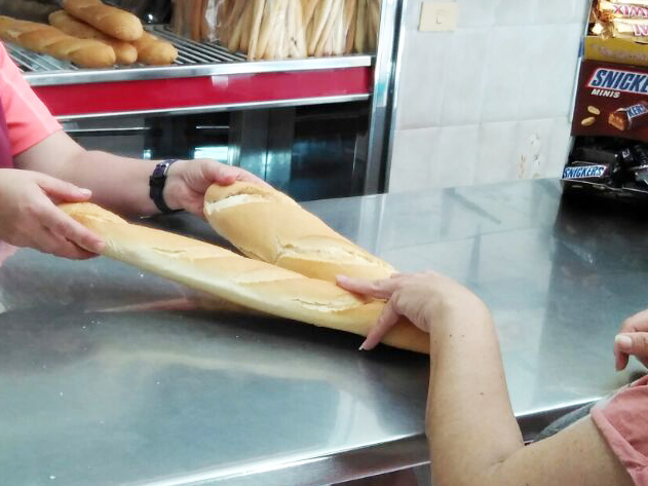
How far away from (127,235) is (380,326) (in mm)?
349

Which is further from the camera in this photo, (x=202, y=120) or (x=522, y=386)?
(x=202, y=120)

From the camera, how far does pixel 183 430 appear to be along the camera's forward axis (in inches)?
42.5

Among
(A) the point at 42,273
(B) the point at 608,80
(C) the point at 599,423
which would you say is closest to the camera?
(C) the point at 599,423

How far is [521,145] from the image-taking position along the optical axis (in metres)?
4.04

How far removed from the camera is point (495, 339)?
1153 mm

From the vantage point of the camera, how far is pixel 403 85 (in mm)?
3682

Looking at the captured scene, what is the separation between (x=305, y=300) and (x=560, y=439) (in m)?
0.46

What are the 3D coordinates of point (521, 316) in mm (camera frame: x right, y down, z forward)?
(240, 91, 1460)

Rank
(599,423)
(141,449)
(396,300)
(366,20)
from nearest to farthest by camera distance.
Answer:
1. (599,423)
2. (141,449)
3. (396,300)
4. (366,20)

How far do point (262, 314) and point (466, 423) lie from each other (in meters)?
0.41

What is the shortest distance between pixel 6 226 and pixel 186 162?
373 mm

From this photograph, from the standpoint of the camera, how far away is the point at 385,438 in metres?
1.10

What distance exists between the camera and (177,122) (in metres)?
3.19

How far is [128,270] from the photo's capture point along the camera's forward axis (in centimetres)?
150

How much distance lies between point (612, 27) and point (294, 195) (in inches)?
64.8

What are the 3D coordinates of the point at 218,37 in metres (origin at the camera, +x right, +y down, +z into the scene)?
(-0.28, -0.54, 3.04)

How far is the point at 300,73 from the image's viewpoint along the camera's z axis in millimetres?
2917

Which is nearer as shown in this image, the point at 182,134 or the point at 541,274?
the point at 541,274

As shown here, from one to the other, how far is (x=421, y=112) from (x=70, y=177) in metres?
1.98

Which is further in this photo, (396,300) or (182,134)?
(182,134)

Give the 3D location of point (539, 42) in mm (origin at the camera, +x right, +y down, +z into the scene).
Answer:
(714, -668, 3955)

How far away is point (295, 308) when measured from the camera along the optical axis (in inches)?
51.4
